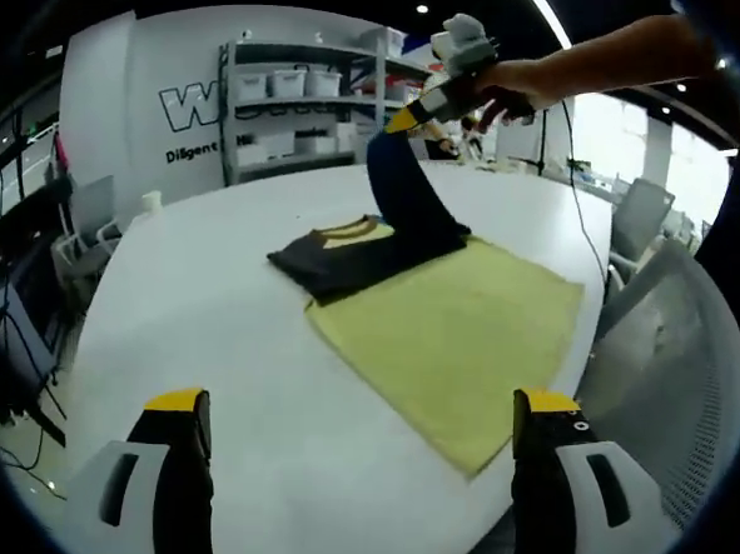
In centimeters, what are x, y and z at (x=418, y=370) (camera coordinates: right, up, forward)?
(4.4, -8.5, 22.8)

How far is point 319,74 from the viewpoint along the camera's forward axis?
71.32 inches

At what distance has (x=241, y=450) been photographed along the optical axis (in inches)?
5.96

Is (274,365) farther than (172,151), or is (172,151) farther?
(172,151)

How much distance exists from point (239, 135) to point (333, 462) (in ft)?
9.266

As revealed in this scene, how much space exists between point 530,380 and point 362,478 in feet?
0.577

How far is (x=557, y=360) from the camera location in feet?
0.738

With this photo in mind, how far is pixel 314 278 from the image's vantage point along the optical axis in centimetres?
34.2

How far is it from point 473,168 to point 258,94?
5.770ft

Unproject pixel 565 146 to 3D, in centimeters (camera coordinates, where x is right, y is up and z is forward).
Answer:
(390.6, 258.2, 376.5)

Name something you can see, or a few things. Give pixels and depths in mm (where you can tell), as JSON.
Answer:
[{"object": "round table", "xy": [213, 300], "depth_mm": 307}, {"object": "dark navy garment", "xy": [344, 248], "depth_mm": 431}, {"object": "yellow template", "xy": [463, 332], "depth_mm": 271}, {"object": "small cup", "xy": [150, 201], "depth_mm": 627}, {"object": "grey mesh chair", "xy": [657, 350]}]

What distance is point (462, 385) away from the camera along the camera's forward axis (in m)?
0.212

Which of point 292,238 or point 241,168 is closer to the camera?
point 292,238

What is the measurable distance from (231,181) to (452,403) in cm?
268.5

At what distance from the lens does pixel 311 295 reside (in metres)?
0.319

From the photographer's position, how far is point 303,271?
1.156ft

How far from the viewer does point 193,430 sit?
6.4 cm
